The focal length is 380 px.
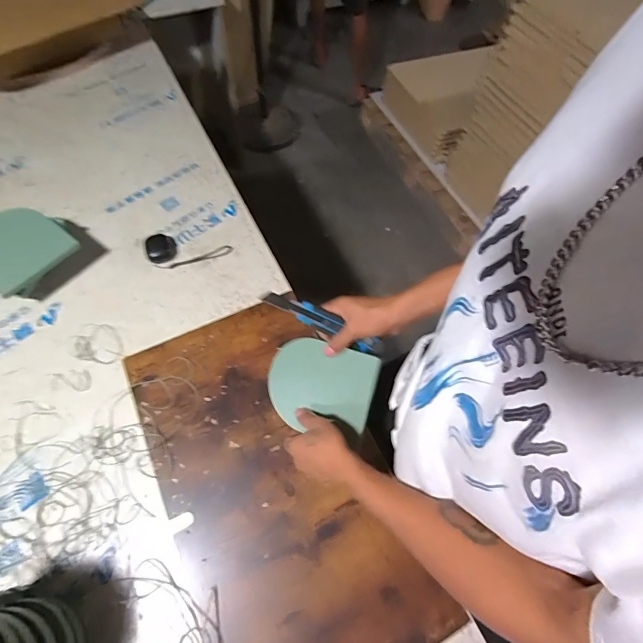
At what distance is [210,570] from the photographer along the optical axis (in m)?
0.52

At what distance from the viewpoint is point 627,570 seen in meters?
0.18

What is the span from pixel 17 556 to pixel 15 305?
0.42 m

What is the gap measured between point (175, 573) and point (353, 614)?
0.25 m

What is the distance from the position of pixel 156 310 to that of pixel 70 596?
43.5 cm

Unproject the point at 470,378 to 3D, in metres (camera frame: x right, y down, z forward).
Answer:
(0.115, 0.044, 0.289)

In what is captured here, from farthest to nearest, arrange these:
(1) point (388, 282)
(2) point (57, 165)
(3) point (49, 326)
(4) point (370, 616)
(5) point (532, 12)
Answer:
(1) point (388, 282), (5) point (532, 12), (2) point (57, 165), (3) point (49, 326), (4) point (370, 616)

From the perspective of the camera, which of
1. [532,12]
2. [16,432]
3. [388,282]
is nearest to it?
[16,432]

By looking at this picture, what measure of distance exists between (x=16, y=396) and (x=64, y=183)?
491mm

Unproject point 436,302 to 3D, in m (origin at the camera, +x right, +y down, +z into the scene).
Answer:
(0.155, -0.026, 0.506)

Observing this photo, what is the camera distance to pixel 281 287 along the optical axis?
0.73 meters

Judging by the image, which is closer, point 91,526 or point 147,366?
point 91,526

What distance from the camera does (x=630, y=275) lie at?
0.583ft

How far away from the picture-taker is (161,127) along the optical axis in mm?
953

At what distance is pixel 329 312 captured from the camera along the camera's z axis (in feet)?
1.79

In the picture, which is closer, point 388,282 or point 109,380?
point 109,380

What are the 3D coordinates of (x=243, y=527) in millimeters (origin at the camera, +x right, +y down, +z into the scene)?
(-113, 298, 543)

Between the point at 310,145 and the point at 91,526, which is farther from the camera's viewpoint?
the point at 310,145

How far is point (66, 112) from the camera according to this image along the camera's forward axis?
0.96m

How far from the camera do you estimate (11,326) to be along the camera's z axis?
66.9 centimetres

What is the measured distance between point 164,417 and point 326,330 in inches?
11.87

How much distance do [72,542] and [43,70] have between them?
1160mm

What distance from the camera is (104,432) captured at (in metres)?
0.59
